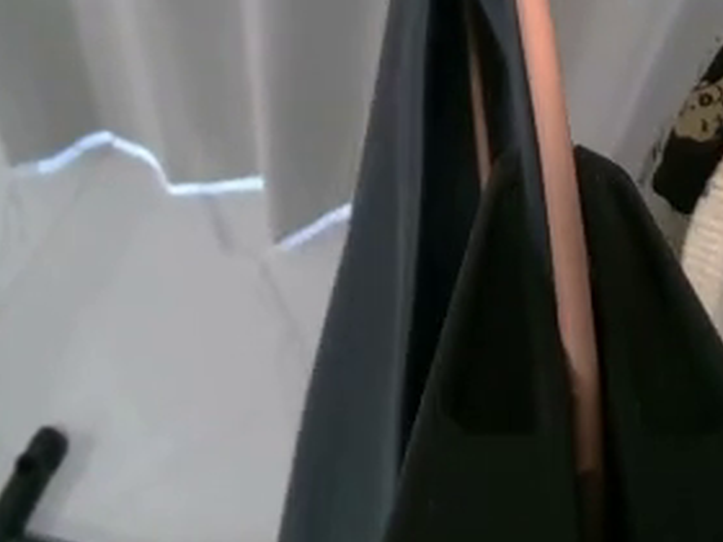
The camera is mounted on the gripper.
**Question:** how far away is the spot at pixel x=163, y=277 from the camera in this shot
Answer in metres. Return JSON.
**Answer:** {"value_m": 1.269}

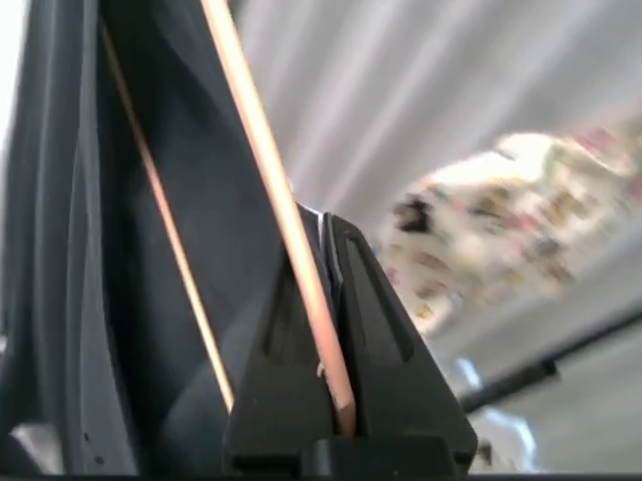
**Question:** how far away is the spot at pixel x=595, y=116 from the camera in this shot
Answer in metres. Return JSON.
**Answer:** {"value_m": 0.958}

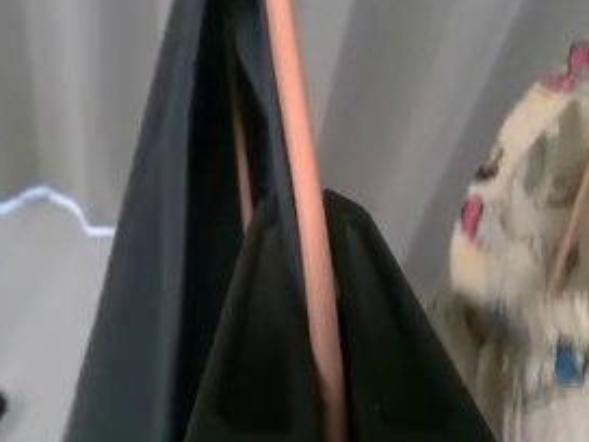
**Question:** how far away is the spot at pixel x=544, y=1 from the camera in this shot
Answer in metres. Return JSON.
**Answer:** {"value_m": 0.885}

